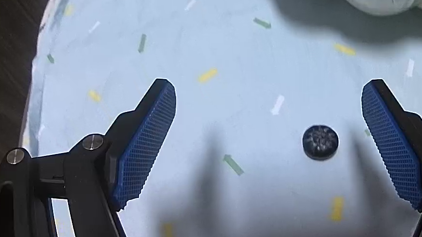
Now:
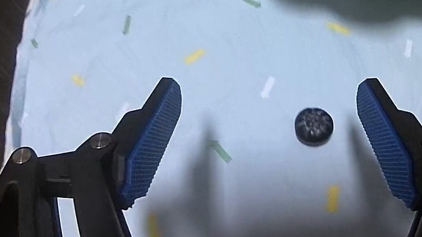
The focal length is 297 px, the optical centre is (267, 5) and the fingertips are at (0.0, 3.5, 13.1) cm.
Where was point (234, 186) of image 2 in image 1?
[244, 198]
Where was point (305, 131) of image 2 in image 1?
[312, 146]
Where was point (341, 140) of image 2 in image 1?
[345, 155]
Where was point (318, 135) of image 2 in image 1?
[324, 151]
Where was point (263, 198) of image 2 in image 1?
[271, 208]
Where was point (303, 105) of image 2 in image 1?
[310, 122]
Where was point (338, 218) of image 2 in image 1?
[342, 229]
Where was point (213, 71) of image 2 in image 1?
[224, 89]
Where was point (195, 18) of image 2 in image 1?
[208, 37]
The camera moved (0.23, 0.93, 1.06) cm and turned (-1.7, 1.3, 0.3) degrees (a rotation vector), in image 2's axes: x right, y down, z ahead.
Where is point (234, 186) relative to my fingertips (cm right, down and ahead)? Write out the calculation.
In image 1: (244, 198)
Lens distortion: too large to triangulate
Depth by eye ~ 13.7 cm
Right of the camera ~ -1.8 cm
Down from the camera ~ 9.7 cm
From the fingertips = (right, down, depth) - fingertips = (-1.8, 9.7, 13.7) - (0.0, 3.5, 13.1) = (-1.8, 6.2, 0.6) cm
Between the fingers? no
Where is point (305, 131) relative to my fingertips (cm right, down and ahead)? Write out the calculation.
In image 1: (312, 146)
Lens distortion: too large to triangulate
Depth by eye ~ 14.7 cm
Right of the camera ~ 2.0 cm
Down from the camera ~ 6.7 cm
From the fingertips = (right, down, depth) - fingertips = (2.0, 6.7, 14.7) - (0.0, 3.5, 13.1) = (2.0, 3.2, 1.6) cm
Between the fingers? no
